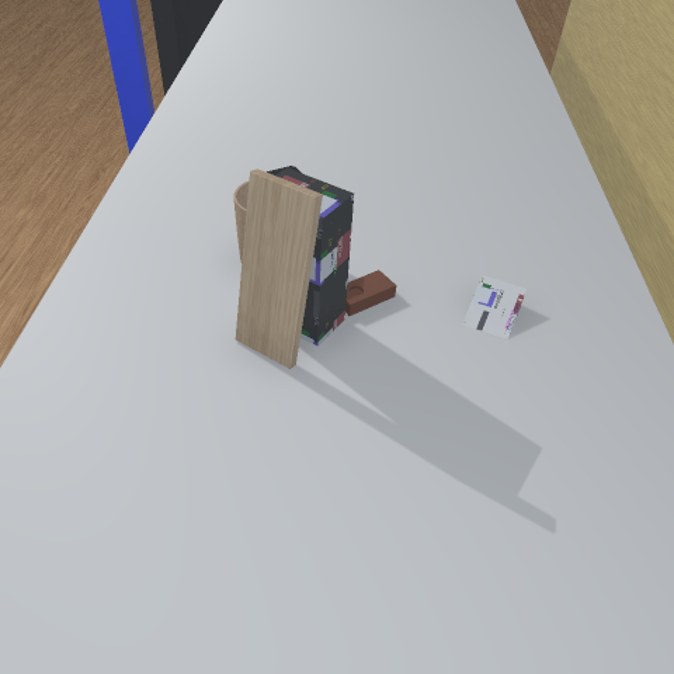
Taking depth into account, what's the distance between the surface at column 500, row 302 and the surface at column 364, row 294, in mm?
146
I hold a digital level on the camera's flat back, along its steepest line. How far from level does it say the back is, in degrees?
46
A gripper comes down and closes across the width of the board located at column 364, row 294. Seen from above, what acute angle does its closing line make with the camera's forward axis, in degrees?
34
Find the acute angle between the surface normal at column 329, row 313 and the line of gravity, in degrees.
90
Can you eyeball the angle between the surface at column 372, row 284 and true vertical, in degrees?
90
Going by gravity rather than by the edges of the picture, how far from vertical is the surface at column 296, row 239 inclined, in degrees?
12
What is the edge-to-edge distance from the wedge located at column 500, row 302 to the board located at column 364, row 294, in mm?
79
